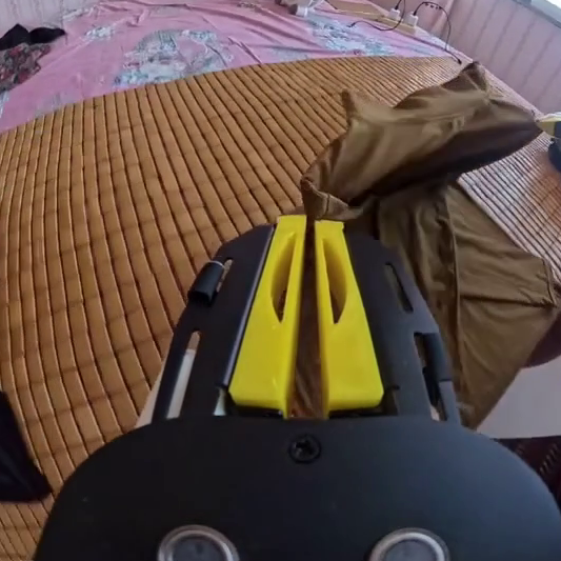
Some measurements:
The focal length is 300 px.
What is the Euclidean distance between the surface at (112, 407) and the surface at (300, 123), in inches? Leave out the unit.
19.0

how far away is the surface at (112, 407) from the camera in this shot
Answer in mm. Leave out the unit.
250

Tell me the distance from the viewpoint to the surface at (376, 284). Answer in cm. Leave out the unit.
8.8

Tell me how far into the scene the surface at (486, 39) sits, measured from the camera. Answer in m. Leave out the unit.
0.947

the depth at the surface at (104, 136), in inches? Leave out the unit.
15.8

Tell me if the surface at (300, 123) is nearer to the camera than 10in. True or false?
false

